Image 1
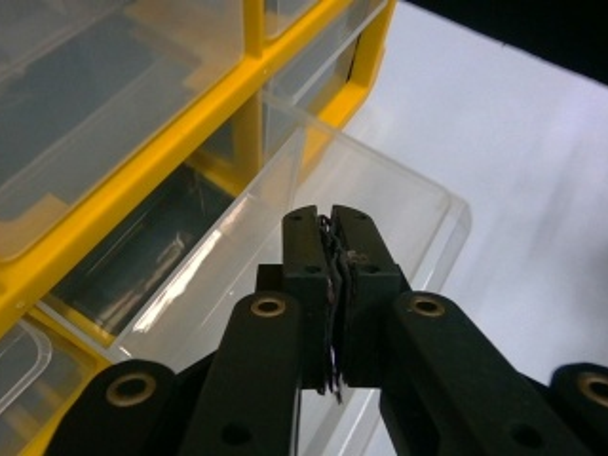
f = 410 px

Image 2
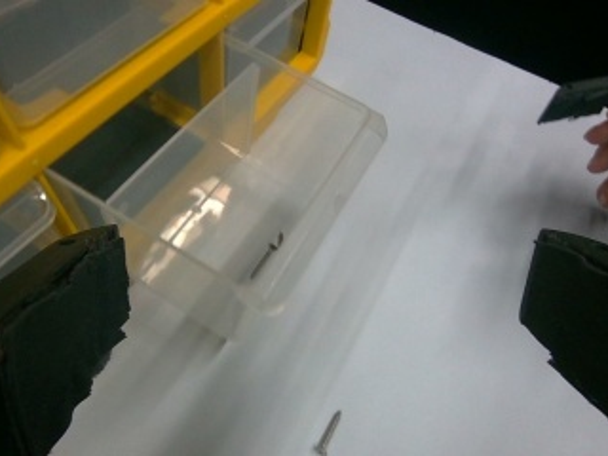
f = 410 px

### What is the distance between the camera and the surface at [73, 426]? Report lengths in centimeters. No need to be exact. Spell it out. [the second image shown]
Twenty centimetres.

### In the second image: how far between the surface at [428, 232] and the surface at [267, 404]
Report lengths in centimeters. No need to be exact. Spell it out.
Seventeen centimetres.

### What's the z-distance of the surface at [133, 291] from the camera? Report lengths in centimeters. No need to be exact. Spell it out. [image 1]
Twenty-two centimetres.

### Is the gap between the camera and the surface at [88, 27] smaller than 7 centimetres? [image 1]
No.

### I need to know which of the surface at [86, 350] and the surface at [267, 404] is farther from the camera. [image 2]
The surface at [267, 404].

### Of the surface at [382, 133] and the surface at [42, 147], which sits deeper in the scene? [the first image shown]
The surface at [382, 133].

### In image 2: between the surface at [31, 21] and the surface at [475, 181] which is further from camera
The surface at [475, 181].

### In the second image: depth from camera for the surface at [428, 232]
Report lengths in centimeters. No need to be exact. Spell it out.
Thirty-one centimetres.

